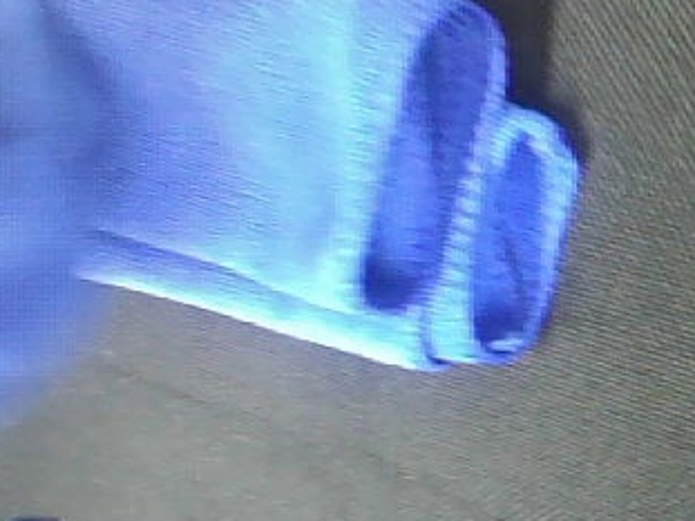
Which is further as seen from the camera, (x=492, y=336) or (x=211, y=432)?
(x=211, y=432)

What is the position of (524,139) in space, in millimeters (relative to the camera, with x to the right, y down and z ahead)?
(39, -27, 247)

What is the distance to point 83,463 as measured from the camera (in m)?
0.362

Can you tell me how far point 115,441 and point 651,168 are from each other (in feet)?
0.633

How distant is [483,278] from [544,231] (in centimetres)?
1.8

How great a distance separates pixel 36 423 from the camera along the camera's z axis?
1.218ft

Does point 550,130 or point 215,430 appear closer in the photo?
point 550,130

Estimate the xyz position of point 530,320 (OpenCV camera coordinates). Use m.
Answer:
(0.042, 0.014, 0.256)

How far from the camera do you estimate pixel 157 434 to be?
0.340 m

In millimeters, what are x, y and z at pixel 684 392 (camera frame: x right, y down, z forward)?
(74, 29, 240)

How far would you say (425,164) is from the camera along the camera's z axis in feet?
0.790

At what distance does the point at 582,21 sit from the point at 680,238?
0.052m

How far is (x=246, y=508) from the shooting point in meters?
0.324

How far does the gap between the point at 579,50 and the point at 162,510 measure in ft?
0.628

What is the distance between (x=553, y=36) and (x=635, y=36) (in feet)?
0.064

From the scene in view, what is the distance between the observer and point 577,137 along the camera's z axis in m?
0.245

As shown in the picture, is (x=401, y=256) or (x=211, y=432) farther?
(x=211, y=432)

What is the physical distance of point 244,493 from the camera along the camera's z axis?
1.063ft

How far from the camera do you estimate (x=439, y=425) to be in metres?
0.280

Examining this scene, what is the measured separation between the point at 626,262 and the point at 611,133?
0.094ft

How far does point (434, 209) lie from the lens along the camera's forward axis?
0.794 feet
